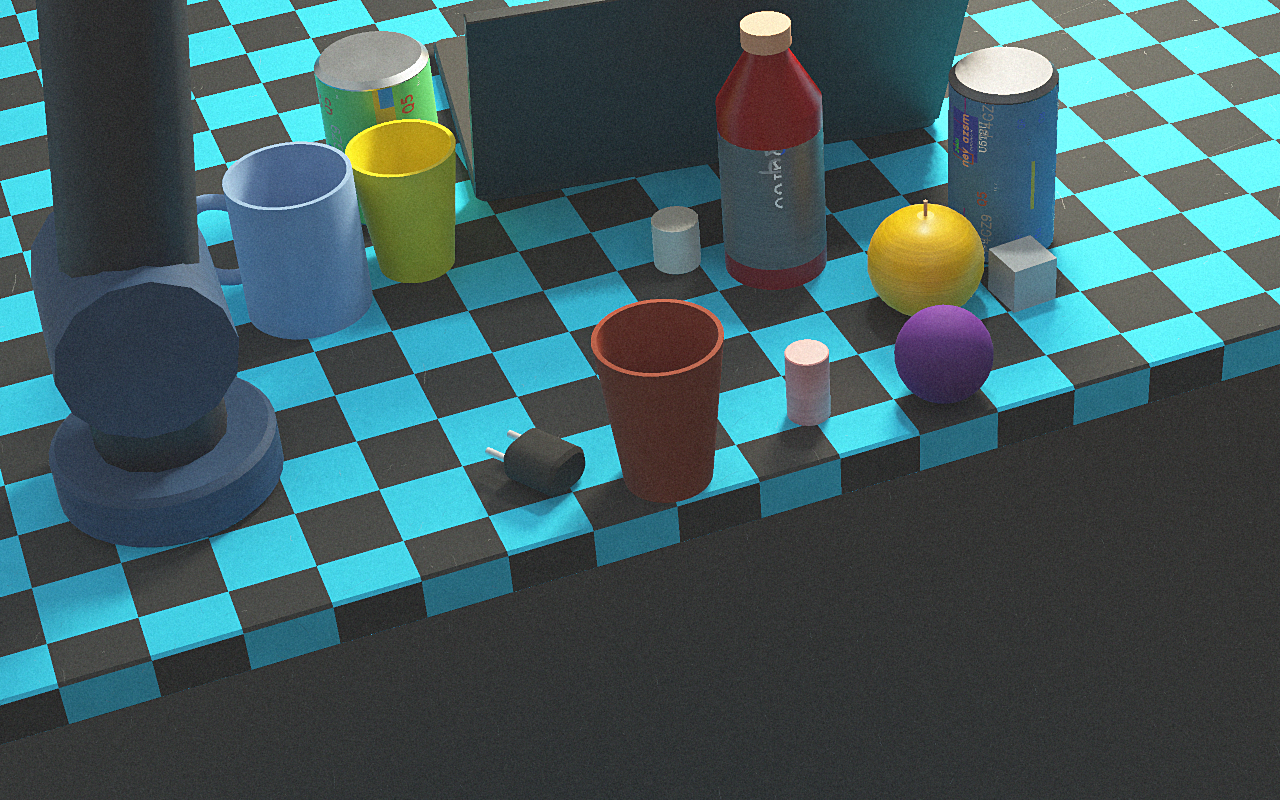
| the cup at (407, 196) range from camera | 4.9 ft. |
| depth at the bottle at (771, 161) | 4.8 ft. |
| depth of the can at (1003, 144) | 4.8 ft. |
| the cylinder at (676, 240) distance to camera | 5.0 ft. |
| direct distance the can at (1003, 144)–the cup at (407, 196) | 1.2 ft. |
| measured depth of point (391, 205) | 5.0 ft. |
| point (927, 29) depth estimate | 5.1 ft. |
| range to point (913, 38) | 5.1 ft. |
